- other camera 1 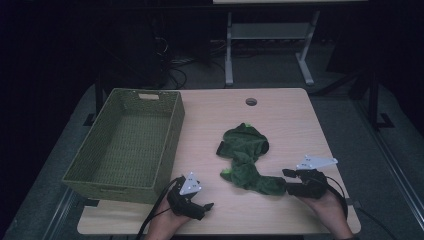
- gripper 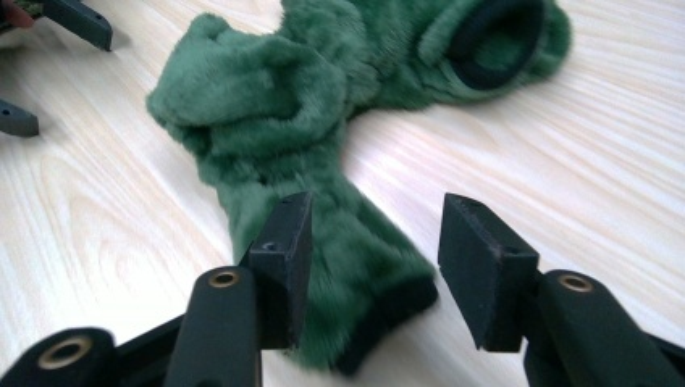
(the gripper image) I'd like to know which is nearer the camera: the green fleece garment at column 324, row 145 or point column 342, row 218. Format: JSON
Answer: {"result": "point column 342, row 218"}
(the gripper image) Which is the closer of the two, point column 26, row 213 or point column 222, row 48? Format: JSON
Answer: {"result": "point column 222, row 48"}
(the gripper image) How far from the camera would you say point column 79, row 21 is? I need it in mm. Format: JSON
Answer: {"result_mm": 235}
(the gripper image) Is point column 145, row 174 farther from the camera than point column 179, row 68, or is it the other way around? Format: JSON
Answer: {"result": "point column 145, row 174"}
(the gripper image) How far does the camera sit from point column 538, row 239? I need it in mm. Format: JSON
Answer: {"result_mm": 152}
